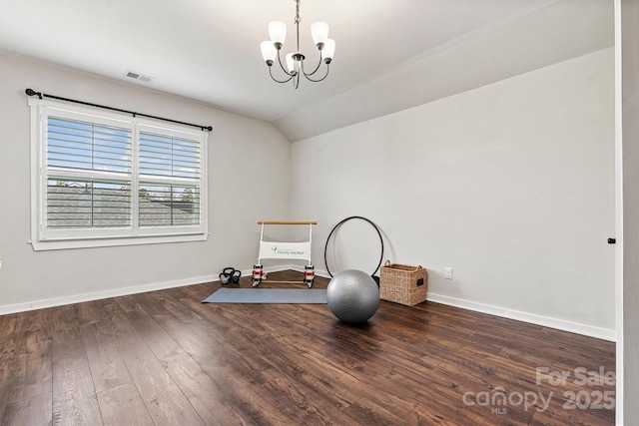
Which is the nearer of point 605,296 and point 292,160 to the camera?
point 605,296

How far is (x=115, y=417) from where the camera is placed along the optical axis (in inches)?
58.5

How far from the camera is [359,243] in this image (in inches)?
169

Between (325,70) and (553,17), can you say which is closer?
(553,17)

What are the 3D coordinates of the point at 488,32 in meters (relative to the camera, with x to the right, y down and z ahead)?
(1.48, -1.58, 2.56)

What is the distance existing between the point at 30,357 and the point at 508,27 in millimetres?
4491

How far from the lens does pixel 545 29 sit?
2.39m

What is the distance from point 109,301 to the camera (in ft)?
11.1

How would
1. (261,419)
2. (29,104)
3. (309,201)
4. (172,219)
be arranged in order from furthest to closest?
(309,201), (172,219), (29,104), (261,419)

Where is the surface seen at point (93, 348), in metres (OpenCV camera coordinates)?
(-1.71, 1.03, 2.23)

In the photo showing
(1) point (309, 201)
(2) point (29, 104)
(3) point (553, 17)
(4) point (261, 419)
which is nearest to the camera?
(4) point (261, 419)

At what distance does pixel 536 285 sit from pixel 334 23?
2.97 meters

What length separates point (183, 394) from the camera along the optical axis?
168 cm

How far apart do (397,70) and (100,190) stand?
3755 millimetres

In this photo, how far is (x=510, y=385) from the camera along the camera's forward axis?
176 cm

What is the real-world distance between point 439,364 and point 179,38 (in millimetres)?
3428

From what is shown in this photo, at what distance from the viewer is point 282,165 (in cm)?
538

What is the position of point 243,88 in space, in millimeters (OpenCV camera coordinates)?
(-981, -1602, 3773)

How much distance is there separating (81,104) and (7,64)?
642mm

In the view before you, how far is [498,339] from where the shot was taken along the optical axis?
7.86ft

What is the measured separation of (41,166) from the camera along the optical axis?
3160mm

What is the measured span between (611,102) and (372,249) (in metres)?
2.75

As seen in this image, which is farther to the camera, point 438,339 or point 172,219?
point 172,219
